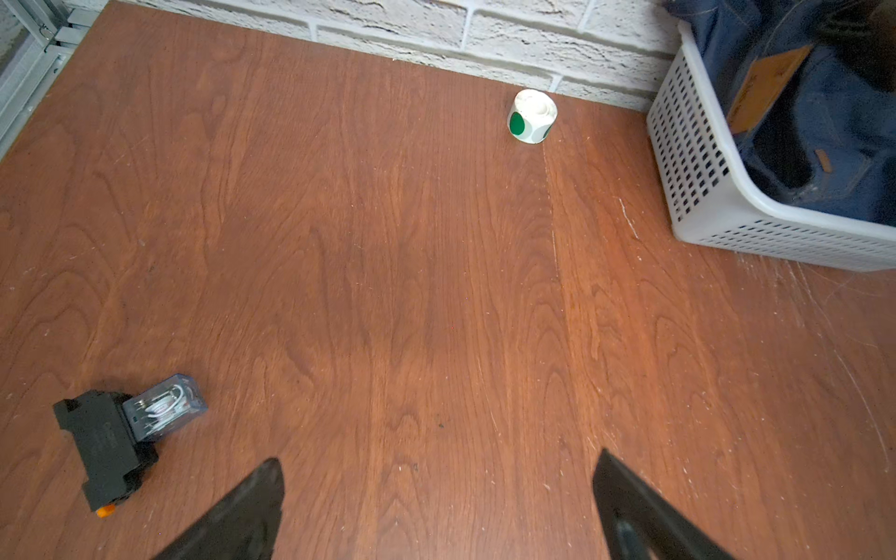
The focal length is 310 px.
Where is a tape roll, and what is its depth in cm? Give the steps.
Location: (533, 111)
Opposite edges: (510, 108), (552, 124)
Size in the image = sqrt((552 - 510)^2 + (124 - 108)^2) = 45 px
True size ≈ 5.3 cm
Distance from the camera = focal length * true size / size in the image = 310 * 5.3 / 45 = 36.5 cm
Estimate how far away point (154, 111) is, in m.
0.316
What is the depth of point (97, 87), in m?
0.313
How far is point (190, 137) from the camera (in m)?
0.312
